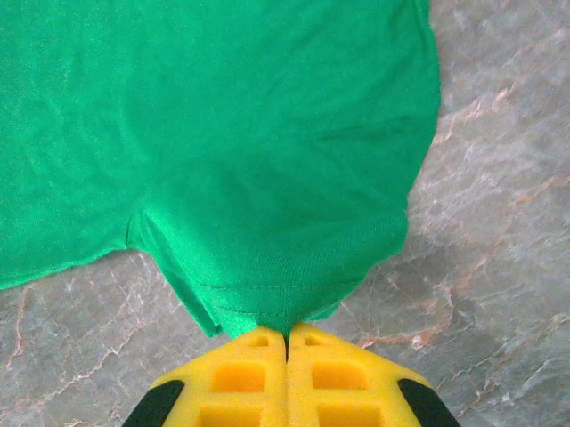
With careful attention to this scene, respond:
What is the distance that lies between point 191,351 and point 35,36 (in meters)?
0.295

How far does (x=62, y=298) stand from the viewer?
249 mm

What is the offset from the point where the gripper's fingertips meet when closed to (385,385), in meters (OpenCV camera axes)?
(0.017, -0.004, -0.032)

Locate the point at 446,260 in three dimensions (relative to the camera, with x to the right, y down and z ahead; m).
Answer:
(0.075, 0.024, 0.164)

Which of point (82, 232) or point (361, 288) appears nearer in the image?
point (361, 288)

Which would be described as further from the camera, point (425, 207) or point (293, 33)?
point (293, 33)

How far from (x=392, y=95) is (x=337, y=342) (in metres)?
0.144

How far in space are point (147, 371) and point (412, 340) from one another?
161mm

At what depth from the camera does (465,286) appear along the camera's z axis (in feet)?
0.525

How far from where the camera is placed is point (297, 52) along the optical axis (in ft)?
0.680

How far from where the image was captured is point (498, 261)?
0.157 meters

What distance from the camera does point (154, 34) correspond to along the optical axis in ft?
0.806

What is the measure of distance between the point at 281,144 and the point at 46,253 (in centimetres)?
19.6

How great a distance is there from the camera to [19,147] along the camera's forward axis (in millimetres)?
282

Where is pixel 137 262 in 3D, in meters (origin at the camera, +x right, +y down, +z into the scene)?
(-0.100, 0.035, 0.229)

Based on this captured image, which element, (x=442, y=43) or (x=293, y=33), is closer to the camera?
(x=442, y=43)

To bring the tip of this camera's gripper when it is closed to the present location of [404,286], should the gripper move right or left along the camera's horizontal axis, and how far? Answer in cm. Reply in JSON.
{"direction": "right", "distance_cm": 5.6}

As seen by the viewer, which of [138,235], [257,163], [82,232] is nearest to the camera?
[257,163]

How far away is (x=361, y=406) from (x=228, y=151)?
17.7 centimetres

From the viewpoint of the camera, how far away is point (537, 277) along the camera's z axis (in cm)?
15.1

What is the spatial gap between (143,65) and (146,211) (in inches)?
4.21

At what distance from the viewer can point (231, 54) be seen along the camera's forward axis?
222mm

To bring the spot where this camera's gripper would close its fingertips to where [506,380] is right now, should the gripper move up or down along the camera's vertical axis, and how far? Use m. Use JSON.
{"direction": "down", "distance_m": 0.039}

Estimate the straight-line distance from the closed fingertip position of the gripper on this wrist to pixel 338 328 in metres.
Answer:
0.092

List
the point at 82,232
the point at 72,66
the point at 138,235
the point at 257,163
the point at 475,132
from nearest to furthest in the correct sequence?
the point at 475,132
the point at 257,163
the point at 138,235
the point at 82,232
the point at 72,66

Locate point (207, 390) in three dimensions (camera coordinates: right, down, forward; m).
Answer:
(-0.014, 0.032, 0.062)

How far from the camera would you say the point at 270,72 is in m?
0.211
